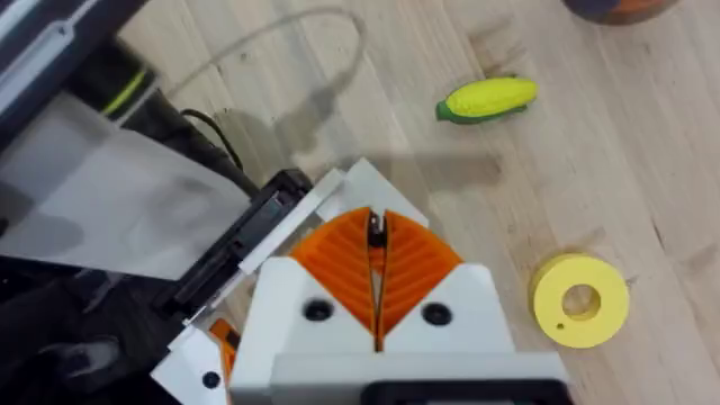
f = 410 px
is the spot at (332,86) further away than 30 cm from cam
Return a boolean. True
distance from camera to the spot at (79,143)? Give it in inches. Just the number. 5.2
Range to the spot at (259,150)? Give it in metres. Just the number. 0.402
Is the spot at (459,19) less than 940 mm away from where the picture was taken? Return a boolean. True
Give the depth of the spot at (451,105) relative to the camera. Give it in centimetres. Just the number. 36.4
